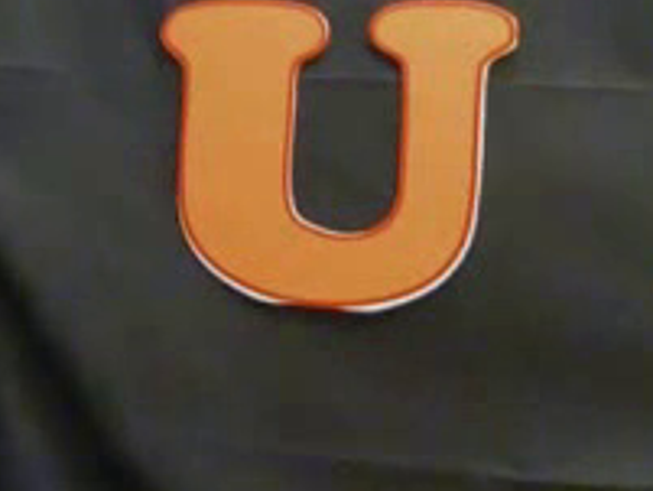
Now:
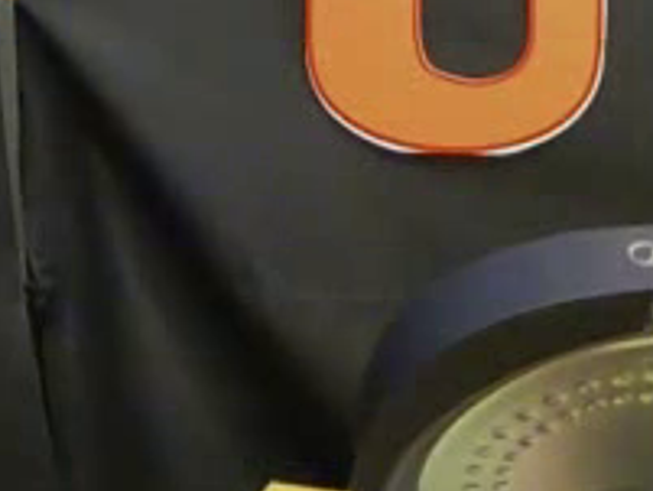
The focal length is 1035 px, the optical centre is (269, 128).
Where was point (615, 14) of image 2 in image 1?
[491, 171]
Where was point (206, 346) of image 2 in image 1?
[79, 469]
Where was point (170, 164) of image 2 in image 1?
[44, 294]
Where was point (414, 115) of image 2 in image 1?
[280, 267]
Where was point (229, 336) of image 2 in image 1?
[98, 463]
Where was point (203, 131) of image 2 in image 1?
[75, 265]
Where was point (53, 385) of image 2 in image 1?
out of view
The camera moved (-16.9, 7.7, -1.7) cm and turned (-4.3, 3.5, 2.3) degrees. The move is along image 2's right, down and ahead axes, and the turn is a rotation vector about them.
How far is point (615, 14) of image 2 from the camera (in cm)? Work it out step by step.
Same point in image 1: (491, 171)
Lens distortion: too large to triangulate
Depth ≈ 85.3 cm
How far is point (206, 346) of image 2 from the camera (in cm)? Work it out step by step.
Same point in image 1: (79, 469)
Lens distortion: too large to triangulate
Depth ≈ 97.3 cm
